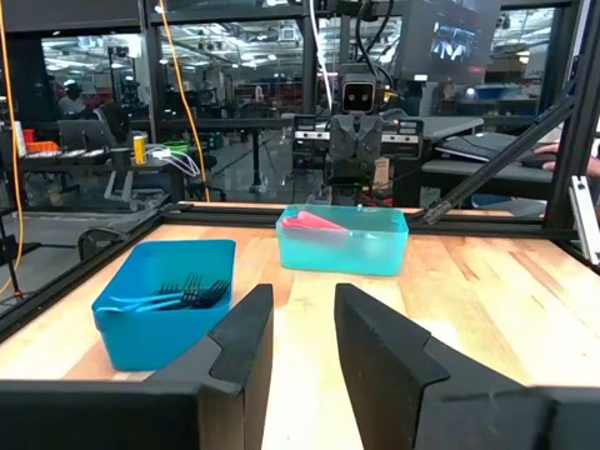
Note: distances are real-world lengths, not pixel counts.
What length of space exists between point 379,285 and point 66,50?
3976 mm

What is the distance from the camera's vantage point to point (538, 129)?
0.685 m

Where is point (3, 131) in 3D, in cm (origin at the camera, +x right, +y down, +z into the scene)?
(-156.9, -49.4, 199.8)

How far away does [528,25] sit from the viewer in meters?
3.492

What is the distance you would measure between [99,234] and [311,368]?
0.448m

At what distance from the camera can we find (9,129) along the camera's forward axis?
2000mm

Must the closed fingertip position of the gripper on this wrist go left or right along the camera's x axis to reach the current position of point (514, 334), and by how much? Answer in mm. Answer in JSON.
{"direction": "right", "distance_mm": 225}

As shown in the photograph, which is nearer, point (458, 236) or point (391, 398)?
point (391, 398)

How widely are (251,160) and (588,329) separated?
3.349 meters

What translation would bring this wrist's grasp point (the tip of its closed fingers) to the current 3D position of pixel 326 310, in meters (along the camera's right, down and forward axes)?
(0.030, 0.082, 0.375)

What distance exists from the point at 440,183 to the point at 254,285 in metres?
0.684

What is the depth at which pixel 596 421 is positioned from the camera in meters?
0.038

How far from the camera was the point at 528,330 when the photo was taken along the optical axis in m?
0.455

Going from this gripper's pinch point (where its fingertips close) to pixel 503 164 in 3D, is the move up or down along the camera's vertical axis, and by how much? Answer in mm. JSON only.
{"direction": "up", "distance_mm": 123}

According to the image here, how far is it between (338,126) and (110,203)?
3.502 m

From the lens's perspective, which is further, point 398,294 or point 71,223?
point 71,223

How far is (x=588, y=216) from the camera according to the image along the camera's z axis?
0.664 metres

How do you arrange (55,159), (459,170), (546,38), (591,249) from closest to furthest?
(591,249) < (459,170) < (55,159) < (546,38)

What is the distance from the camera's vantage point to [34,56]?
3.434m

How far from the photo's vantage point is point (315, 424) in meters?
0.316

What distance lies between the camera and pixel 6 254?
2612mm

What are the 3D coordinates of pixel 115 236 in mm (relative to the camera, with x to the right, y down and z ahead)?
(-306, 20, 645)

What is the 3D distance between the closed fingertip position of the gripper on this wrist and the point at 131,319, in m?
0.284

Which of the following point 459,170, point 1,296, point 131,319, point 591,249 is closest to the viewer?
point 131,319

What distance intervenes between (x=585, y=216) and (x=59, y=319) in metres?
0.764

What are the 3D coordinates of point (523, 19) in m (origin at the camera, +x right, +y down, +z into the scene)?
(1.817, -1.686, 3.477)

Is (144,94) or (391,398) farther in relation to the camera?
(144,94)
